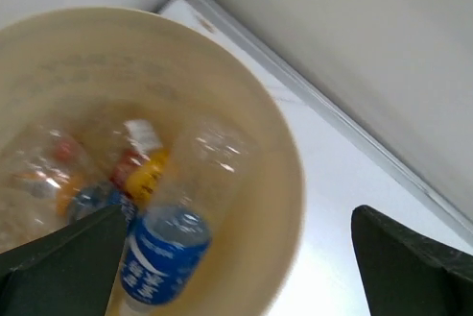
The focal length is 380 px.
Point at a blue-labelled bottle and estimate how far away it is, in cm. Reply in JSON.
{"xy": [169, 238], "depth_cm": 29.6}
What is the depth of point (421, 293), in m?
0.089
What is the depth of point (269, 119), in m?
0.275
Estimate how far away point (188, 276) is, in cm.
30.3
